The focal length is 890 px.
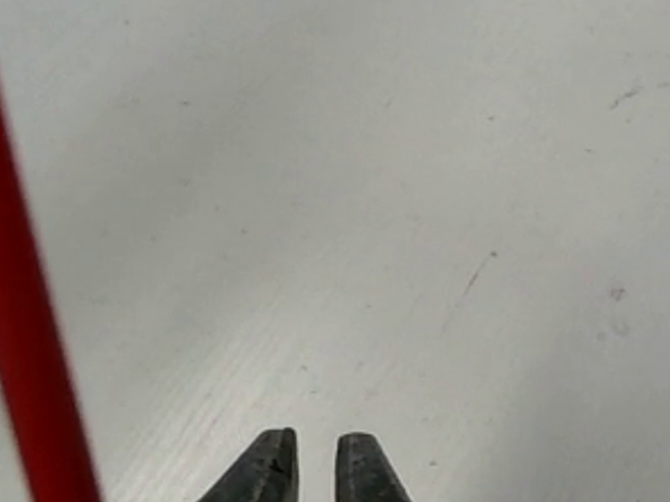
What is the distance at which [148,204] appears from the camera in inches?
14.70

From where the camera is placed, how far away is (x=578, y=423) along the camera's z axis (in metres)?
0.295

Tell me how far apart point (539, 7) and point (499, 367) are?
198 mm

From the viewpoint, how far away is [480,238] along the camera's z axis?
13.68 inches

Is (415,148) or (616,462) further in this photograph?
(415,148)

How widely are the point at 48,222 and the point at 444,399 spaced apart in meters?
0.181

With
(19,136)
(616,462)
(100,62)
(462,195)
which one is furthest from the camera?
(100,62)

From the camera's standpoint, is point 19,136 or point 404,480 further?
point 19,136

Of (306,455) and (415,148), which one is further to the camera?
(415,148)

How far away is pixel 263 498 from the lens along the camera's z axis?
0.366 ft

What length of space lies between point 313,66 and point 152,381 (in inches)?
6.79

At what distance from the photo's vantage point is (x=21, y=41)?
0.446 metres

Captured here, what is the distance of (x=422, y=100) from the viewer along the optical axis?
0.398m

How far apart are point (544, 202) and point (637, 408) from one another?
0.096m

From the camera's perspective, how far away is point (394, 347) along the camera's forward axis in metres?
0.320

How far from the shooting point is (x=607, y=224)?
346mm

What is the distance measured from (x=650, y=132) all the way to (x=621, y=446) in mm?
147

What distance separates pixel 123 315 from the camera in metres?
0.339

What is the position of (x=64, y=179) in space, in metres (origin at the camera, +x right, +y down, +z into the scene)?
(-0.115, -0.030, 0.386)

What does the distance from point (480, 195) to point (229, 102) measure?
0.404 feet

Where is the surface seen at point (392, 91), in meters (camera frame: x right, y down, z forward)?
(0.026, -0.069, 0.403)

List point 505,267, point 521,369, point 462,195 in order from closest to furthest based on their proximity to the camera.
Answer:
point 521,369 → point 505,267 → point 462,195

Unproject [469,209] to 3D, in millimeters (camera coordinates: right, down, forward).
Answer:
(54, -16, 357)
